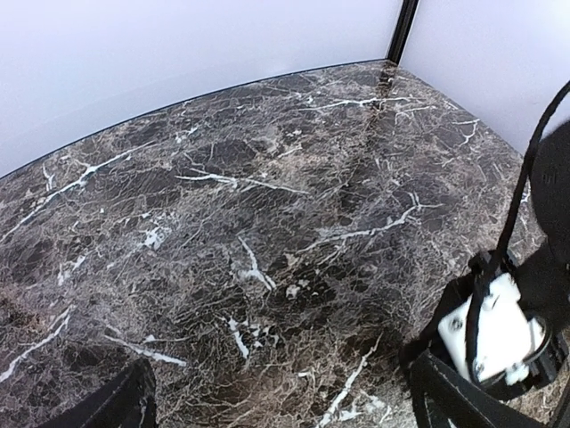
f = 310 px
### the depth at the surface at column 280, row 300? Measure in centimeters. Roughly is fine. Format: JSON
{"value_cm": 29}

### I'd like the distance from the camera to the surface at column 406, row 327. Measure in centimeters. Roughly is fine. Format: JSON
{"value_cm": 28}

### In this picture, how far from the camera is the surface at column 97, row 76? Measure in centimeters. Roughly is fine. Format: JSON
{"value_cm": 38}

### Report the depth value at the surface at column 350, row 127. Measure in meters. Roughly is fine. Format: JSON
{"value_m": 0.48}

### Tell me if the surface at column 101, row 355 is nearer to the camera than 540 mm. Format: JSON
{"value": true}

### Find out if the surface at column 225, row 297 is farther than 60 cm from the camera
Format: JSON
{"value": false}

